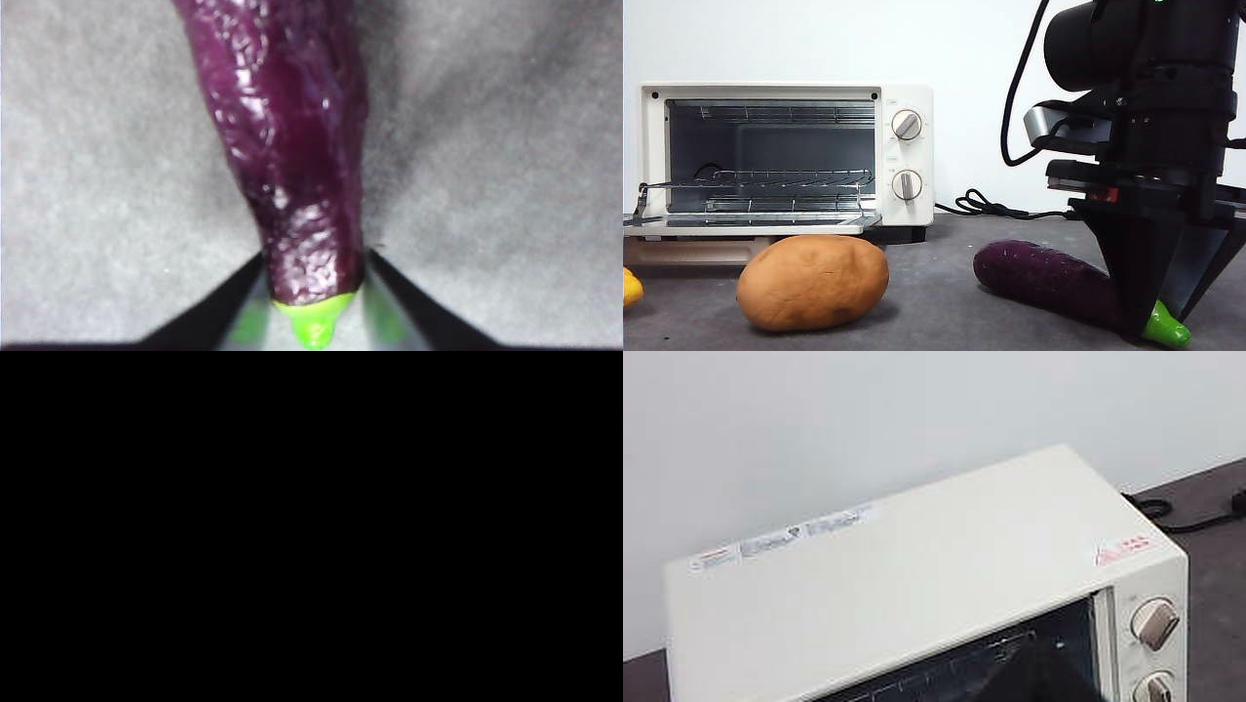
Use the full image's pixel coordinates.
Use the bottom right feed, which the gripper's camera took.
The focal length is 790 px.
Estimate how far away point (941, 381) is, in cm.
84.9
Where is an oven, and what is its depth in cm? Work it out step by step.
Pixel: (901, 580)
Opposite edges: (670, 696), (1189, 571)
Apparent size = sqrt((1189 - 670)^2 + (696 - 571)^2) = 534 px
True size: about 35.9 cm
Depth = focal length * true size / apparent size = 790 * 35.9 / 534 = 53.1 cm
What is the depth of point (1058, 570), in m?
0.568
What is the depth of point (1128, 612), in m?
0.577
